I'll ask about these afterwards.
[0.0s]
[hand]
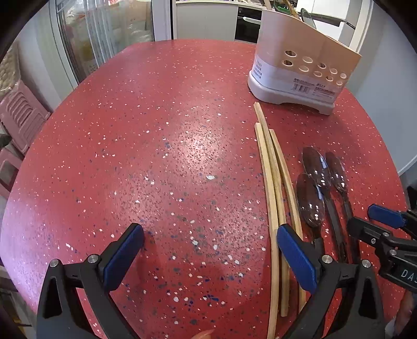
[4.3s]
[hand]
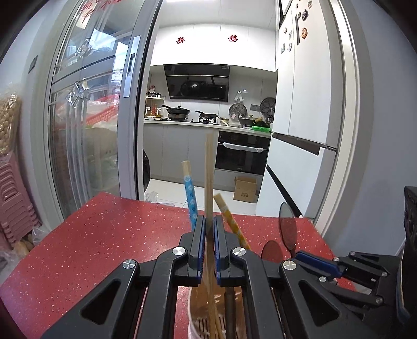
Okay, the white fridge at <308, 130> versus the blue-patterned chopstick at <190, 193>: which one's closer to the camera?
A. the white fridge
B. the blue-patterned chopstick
B

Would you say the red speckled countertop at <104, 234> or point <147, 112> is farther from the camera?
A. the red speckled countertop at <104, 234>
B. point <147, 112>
B

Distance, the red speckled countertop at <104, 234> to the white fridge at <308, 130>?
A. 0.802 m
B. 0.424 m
A

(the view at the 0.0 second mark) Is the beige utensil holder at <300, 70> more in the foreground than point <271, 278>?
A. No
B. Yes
A

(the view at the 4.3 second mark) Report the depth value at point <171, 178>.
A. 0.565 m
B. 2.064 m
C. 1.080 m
B

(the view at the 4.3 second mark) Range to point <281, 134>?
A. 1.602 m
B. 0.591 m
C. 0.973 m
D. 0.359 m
C

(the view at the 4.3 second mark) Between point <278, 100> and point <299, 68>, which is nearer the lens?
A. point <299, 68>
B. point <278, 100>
A

